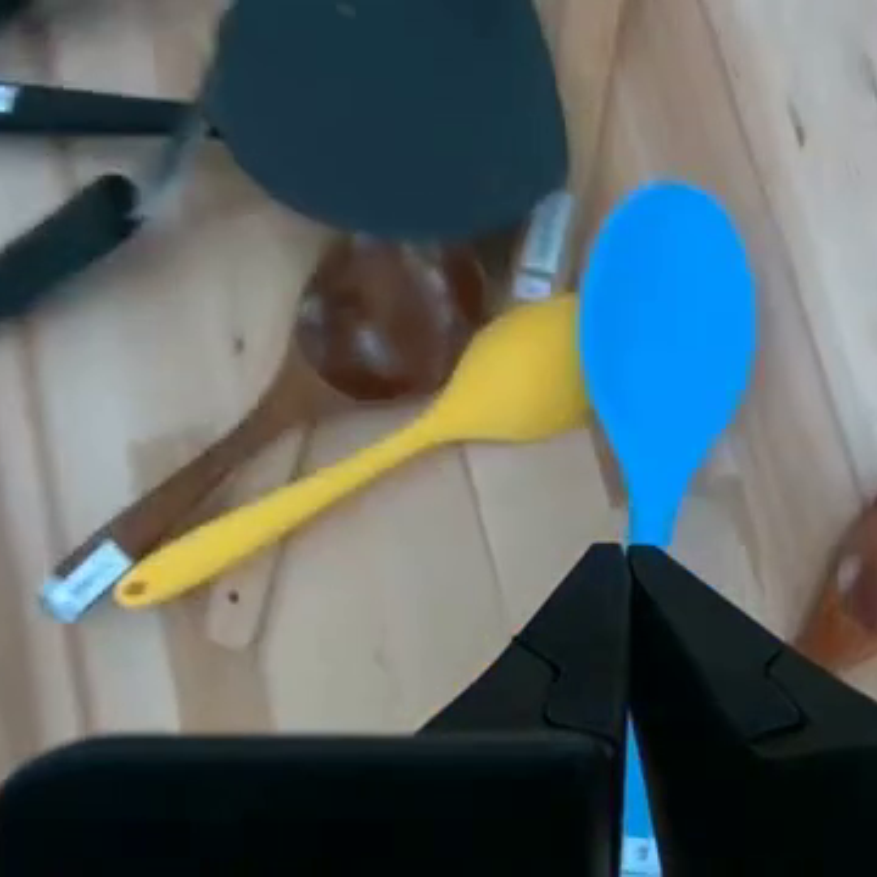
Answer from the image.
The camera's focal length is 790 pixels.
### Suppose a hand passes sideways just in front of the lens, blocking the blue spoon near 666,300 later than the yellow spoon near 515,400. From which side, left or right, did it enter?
Left

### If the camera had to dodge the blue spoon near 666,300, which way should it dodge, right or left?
Left

